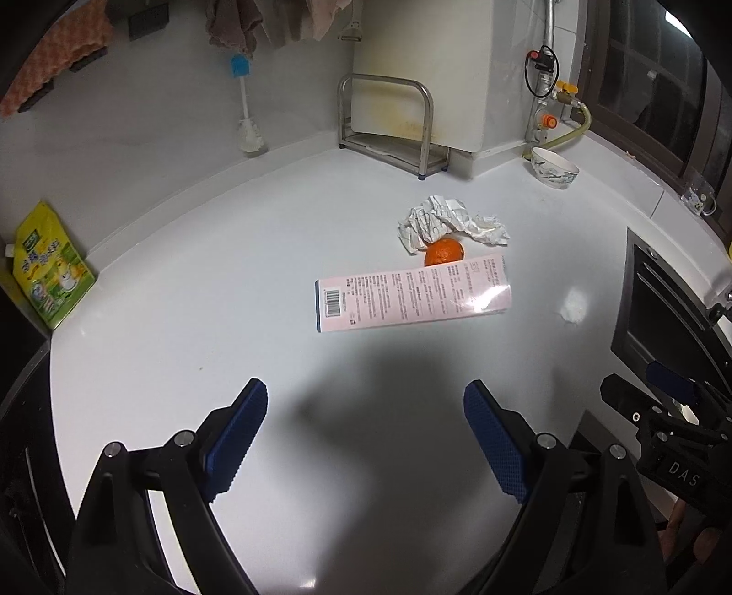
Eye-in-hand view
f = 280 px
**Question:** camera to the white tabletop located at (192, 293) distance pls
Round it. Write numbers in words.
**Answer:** twenty-eight centimetres

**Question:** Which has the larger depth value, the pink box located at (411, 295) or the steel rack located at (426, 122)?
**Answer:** the steel rack

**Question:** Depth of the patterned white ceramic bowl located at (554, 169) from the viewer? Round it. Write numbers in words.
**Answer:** forty-two centimetres

